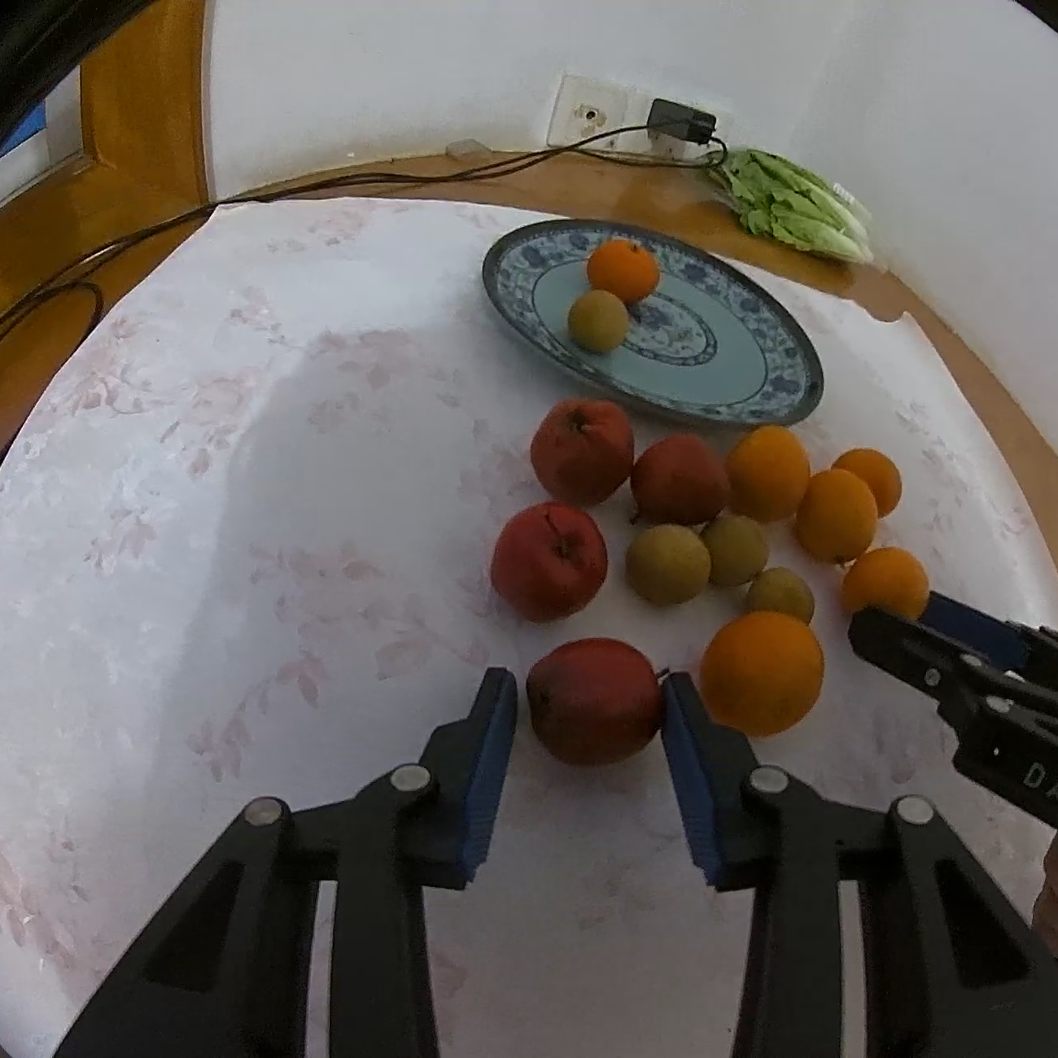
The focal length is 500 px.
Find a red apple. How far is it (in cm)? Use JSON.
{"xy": [594, 701], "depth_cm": 10.3}
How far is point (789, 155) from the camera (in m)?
0.523
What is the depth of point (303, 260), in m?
0.202
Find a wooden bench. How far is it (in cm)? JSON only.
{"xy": [971, 359], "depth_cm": 44.2}
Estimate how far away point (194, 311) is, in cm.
16.5
